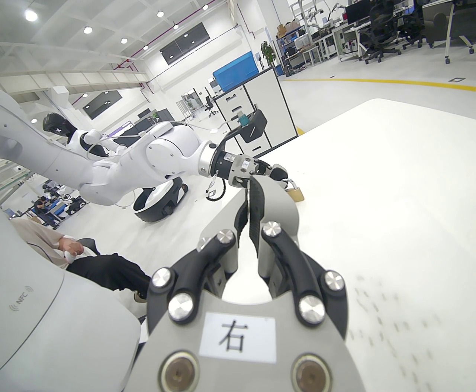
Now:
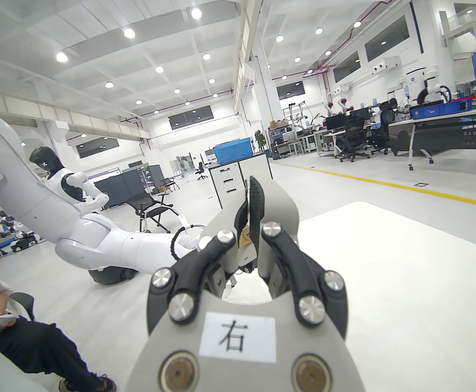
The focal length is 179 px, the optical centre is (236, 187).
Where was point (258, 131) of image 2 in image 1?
[264, 43]
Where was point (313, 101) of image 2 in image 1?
out of view
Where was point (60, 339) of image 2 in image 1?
[123, 263]
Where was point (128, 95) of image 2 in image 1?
[111, 35]
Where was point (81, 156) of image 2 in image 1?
[91, 117]
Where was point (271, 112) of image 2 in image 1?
[277, 13]
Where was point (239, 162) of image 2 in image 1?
[245, 85]
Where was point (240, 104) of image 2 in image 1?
[237, 11]
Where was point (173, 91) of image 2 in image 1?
[156, 16]
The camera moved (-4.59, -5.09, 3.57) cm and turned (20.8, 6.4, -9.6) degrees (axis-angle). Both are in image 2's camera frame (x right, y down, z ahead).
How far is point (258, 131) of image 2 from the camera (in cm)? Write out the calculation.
In image 1: (264, 43)
Lens distortion: too large to triangulate
Estimated depth ≈ 633.5 cm
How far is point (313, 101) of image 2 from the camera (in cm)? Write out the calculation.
In image 1: out of view, so can't triangulate
Estimated depth ≈ 681.6 cm
